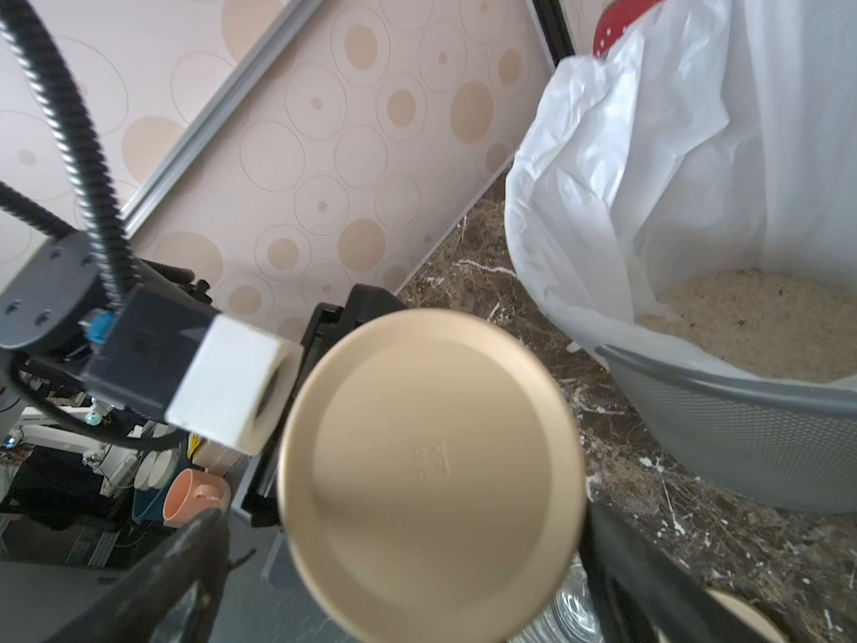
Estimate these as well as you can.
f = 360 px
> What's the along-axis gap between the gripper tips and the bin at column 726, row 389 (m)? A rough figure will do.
0.04 meters along the approach axis.
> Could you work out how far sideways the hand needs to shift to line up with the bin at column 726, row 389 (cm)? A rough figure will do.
Just about 11 centimeters to the right.
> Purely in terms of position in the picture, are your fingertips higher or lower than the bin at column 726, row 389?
In the picture, the fingertips appear lower than the bin at column 726, row 389.
